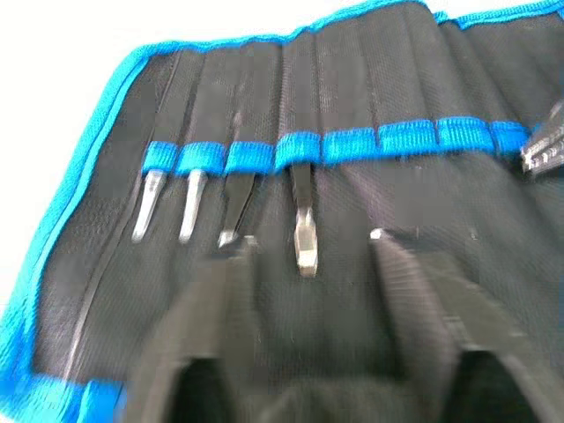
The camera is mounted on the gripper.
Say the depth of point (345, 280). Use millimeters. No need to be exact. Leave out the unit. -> 98
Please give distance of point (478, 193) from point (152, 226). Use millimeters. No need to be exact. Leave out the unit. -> 107
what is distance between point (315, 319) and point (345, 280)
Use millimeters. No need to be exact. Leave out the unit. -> 14
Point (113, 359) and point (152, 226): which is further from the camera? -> point (152, 226)
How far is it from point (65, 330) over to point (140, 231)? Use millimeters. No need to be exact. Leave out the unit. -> 37
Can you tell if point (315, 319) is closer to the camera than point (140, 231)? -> Yes
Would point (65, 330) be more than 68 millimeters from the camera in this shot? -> Yes
